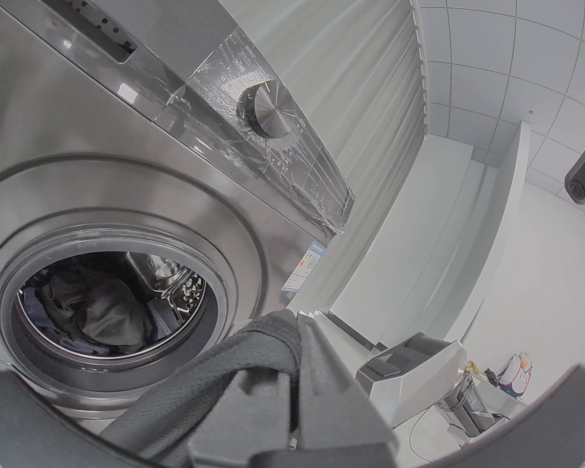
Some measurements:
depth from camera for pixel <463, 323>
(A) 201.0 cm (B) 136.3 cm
B
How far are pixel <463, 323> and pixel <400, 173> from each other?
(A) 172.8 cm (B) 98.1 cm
A
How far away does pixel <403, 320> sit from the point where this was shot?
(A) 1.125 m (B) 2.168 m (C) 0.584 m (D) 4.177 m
B
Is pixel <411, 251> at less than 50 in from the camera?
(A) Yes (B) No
B
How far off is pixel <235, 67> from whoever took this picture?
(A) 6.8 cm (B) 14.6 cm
B
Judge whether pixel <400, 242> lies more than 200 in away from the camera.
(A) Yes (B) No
B
